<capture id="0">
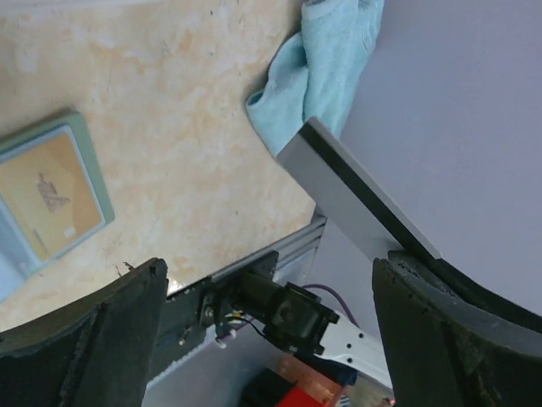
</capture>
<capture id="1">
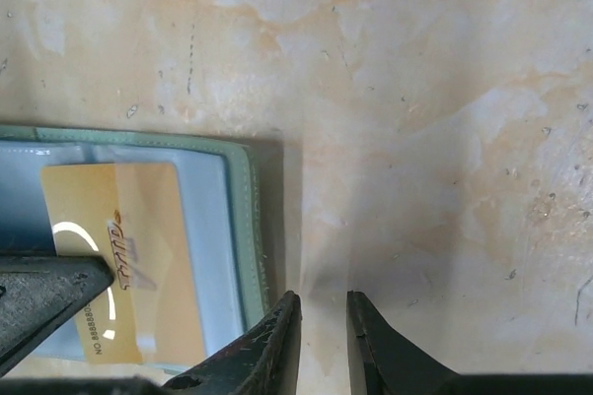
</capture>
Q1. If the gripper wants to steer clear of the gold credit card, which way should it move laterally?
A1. right

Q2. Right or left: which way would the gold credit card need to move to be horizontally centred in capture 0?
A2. right

